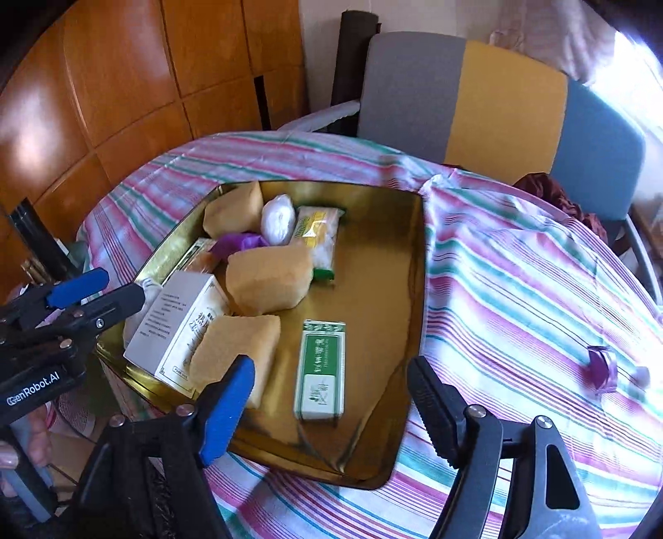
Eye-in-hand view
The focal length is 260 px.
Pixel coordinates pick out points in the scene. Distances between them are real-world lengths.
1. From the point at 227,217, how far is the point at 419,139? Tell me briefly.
Best guess: 815 mm.
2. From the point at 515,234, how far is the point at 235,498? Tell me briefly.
Best guess: 434 mm.
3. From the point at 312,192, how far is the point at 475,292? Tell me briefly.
Best guess: 221 mm.
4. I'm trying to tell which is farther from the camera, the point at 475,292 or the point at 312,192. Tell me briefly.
Probably the point at 312,192.
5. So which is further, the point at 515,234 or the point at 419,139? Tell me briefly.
The point at 419,139, by depth.
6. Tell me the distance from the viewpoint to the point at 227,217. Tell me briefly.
Roughly 280 mm.
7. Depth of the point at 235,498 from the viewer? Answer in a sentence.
I'd estimate 139 mm.
